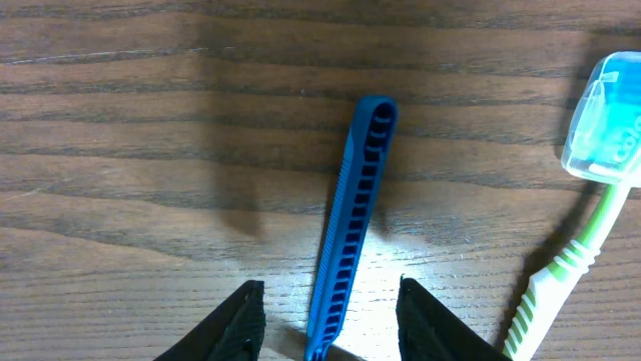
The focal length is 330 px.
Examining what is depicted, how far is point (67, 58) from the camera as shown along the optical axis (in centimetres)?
9.9

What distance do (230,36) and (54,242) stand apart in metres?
0.096

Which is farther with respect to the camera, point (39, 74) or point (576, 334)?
point (576, 334)

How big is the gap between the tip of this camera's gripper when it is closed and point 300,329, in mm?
36

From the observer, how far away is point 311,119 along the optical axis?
103mm

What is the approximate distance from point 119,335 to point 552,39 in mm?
181

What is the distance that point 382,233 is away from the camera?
112mm

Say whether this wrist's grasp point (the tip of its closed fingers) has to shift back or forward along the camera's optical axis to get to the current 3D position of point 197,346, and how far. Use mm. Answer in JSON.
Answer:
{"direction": "back", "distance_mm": 36}

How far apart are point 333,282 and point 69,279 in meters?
0.098

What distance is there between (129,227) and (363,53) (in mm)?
98

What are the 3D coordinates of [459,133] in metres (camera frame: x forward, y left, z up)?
(0.103, -0.043, 0.015)

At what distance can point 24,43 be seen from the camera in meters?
0.098

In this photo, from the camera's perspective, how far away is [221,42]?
0.098 metres

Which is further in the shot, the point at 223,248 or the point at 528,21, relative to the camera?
the point at 223,248

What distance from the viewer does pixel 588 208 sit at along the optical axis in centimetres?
10.9

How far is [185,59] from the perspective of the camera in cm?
9.9

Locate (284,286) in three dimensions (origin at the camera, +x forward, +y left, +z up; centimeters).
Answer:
(11.8, 1.4, -3.8)

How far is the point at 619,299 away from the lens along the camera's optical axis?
0.387 feet

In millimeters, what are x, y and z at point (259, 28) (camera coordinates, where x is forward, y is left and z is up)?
(96, 19, 45)

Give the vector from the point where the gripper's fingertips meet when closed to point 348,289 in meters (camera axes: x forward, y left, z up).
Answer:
(0.014, -0.009, -0.002)

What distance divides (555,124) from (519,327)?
7.2 cm

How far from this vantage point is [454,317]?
6.9 cm

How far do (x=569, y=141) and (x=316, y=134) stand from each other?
0.078 metres

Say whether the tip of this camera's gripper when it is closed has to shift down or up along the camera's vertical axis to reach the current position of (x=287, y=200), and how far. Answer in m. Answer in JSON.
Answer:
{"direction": "up", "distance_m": 0.027}

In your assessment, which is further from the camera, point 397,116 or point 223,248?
point 223,248
